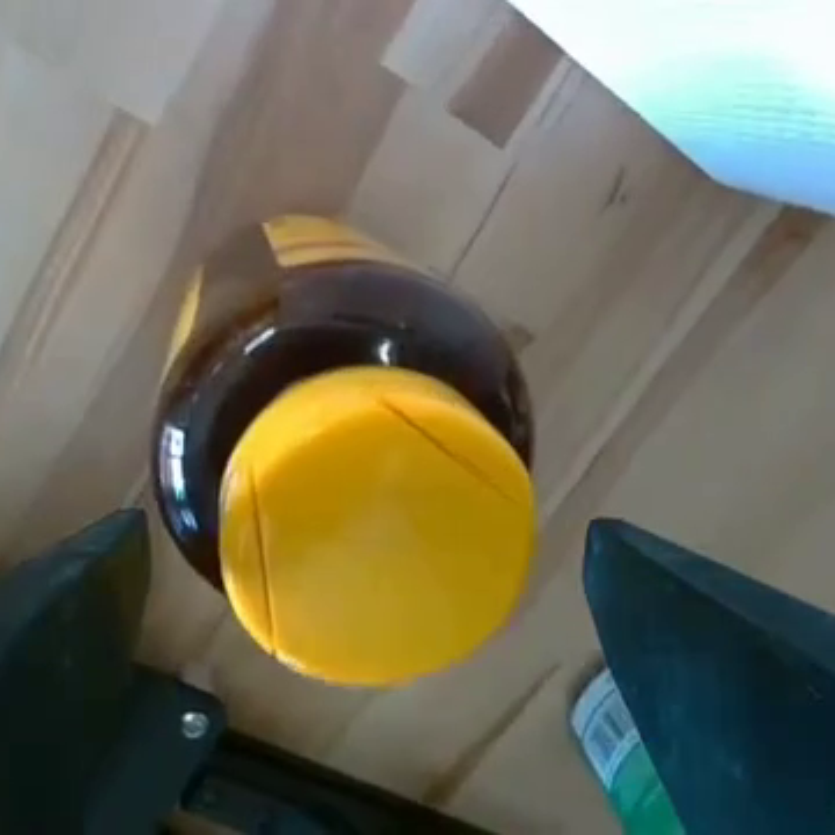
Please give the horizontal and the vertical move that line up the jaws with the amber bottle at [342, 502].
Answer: left: 6 mm, then up: 12 mm
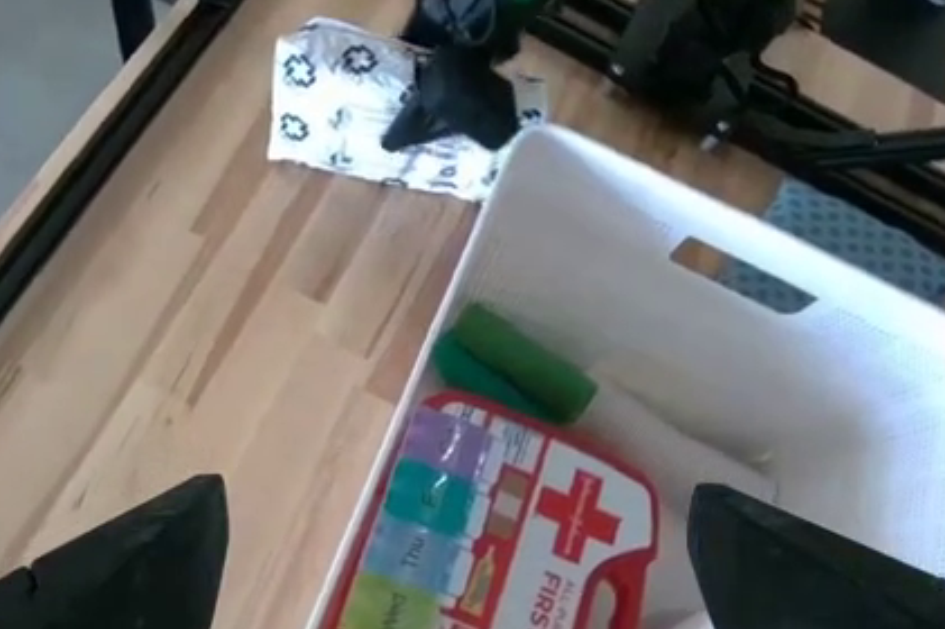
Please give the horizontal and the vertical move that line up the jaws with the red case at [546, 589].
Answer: right: 70 mm, then down: 192 mm
